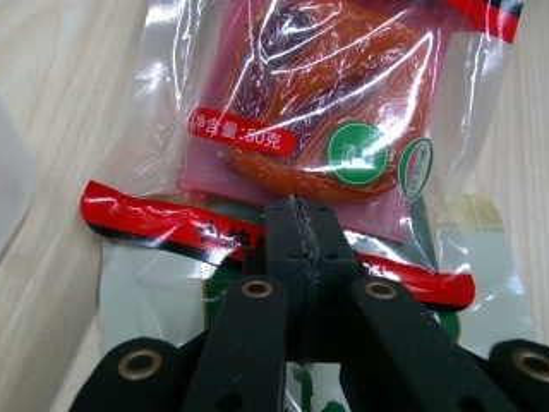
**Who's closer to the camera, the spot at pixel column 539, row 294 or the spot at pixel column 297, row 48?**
the spot at pixel column 297, row 48

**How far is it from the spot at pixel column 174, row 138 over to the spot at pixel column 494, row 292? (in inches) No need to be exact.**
4 inches

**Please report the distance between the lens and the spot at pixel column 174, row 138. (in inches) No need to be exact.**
5 inches

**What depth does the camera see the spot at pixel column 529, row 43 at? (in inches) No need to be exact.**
7 inches

